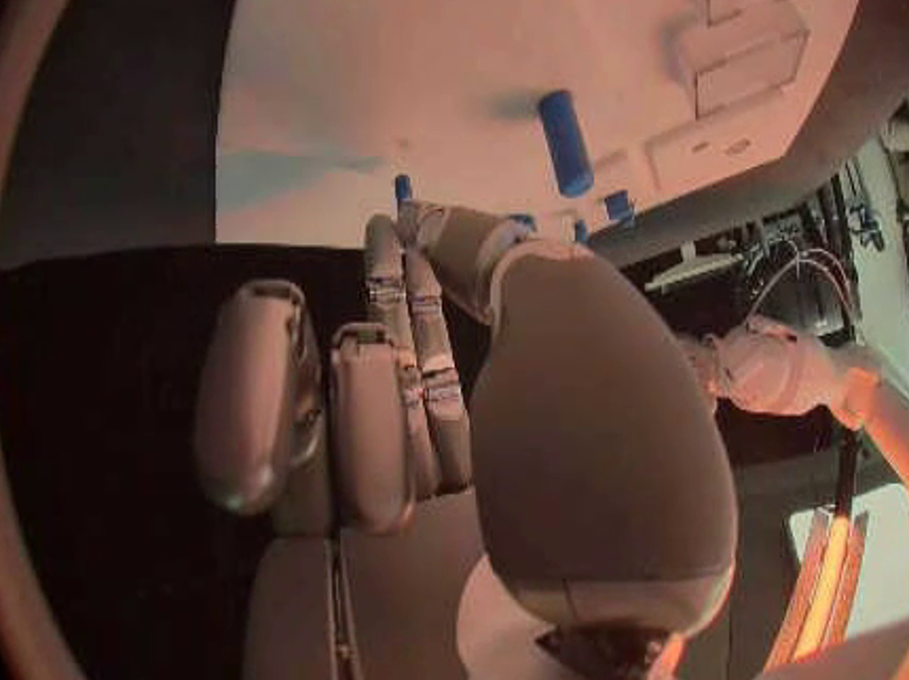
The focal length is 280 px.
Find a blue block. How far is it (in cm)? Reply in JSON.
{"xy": [567, 150], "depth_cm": 11.0}
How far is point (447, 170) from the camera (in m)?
0.165
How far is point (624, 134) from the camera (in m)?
0.161
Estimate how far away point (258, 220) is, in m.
0.146
